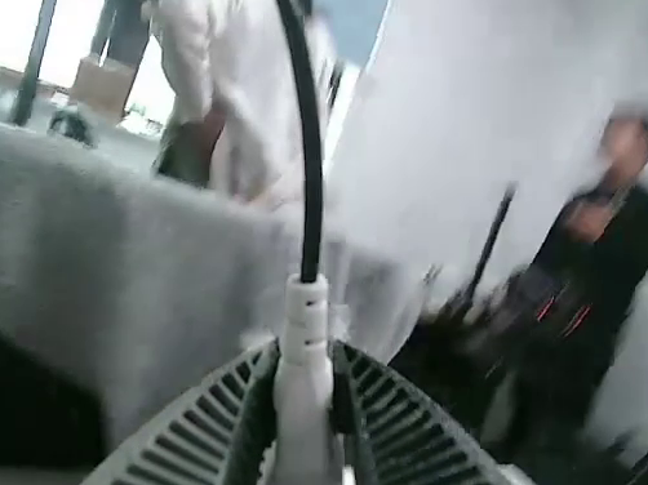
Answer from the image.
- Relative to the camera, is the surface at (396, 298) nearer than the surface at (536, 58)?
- yep
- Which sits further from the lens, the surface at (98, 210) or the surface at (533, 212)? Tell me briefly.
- Farther: the surface at (533, 212)
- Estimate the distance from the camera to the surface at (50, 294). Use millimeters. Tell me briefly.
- The depth is 368 mm.
